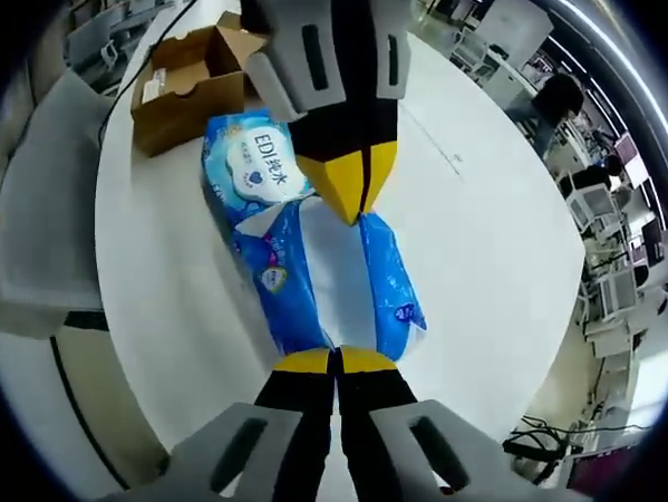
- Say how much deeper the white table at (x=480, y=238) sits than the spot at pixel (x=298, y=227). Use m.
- Close to 0.186 m.
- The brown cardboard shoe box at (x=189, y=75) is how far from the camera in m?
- I'd say 0.308 m.
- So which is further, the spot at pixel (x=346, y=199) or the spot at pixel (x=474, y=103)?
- The spot at pixel (x=474, y=103).
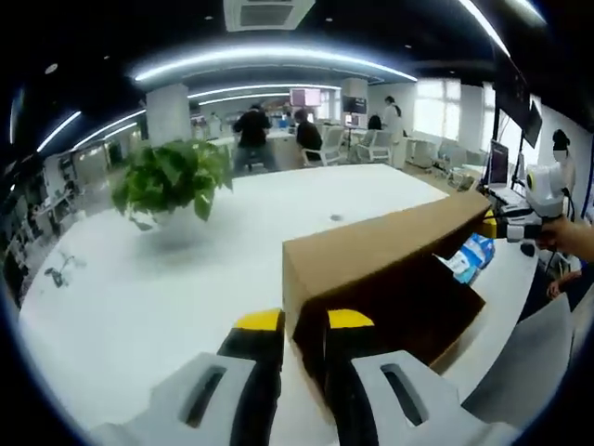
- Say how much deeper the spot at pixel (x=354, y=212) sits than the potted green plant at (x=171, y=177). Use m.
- Close to 0.317 m.
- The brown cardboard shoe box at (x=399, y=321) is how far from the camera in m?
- I'd say 0.275 m.
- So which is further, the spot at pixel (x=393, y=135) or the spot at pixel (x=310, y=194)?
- The spot at pixel (x=393, y=135).
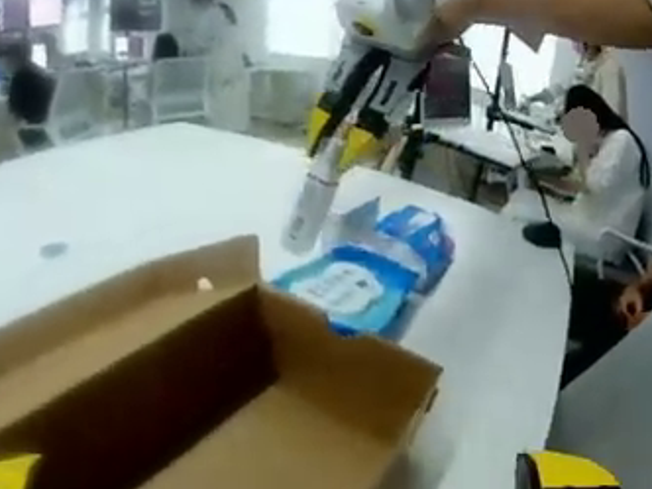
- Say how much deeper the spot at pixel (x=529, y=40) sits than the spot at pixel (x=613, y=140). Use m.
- Close to 0.243 m.
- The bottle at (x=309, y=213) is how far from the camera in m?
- I'd say 0.399 m.
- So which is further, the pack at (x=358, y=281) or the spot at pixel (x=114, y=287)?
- The pack at (x=358, y=281).
